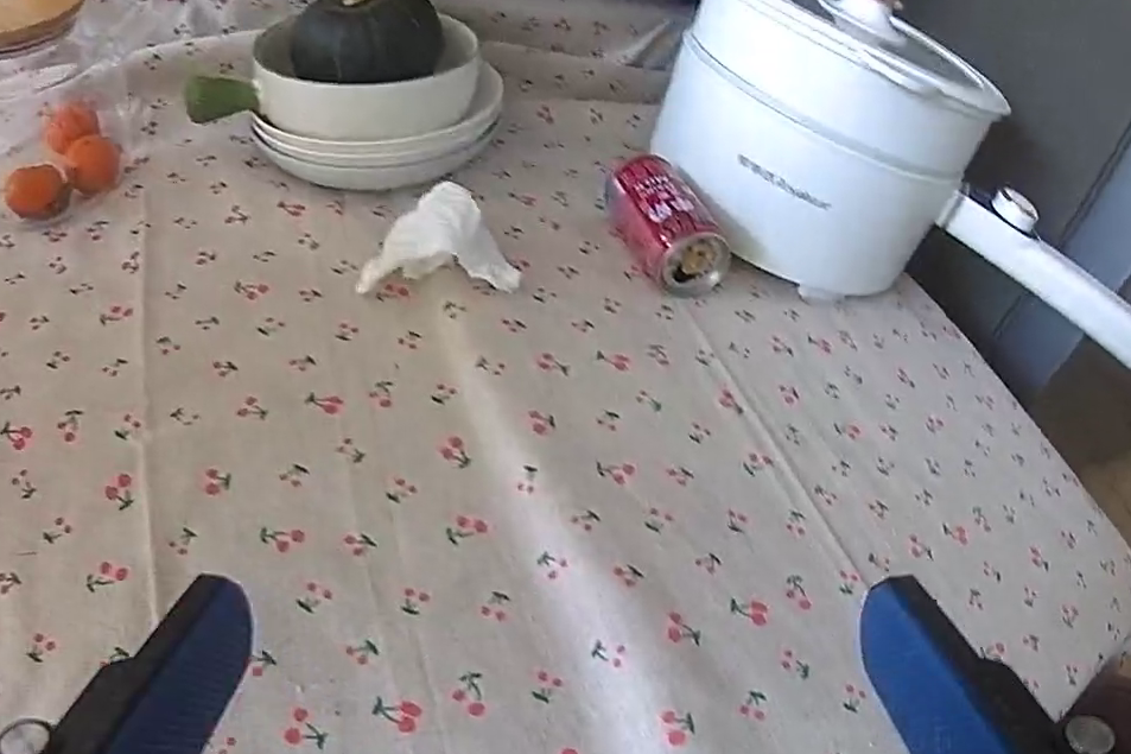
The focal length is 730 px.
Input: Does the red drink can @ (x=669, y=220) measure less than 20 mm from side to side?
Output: No.
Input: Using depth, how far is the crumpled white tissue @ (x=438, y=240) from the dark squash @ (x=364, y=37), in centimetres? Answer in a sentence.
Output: The distance of the crumpled white tissue @ (x=438, y=240) from the dark squash @ (x=364, y=37) is about 15.3 cm.
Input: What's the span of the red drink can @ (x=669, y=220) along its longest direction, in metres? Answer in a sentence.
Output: In the real world, the longest dimension of the red drink can @ (x=669, y=220) is about 0.099 m.
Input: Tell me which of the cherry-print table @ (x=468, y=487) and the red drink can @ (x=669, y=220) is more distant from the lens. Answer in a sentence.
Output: Of the cherry-print table @ (x=468, y=487) and the red drink can @ (x=669, y=220), the one sitting further away is the red drink can.
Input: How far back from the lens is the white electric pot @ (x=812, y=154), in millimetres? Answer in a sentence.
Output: Measured from the camera, the white electric pot @ (x=812, y=154) is 402 mm away.
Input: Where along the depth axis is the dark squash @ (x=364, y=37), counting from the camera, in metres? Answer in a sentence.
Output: The estimated depth of the dark squash @ (x=364, y=37) from the camera is 0.394 m.
